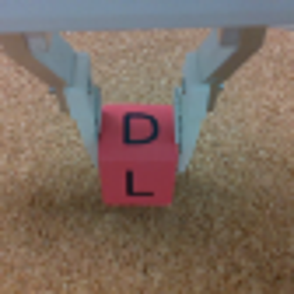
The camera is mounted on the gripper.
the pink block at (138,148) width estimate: 3 centimetres
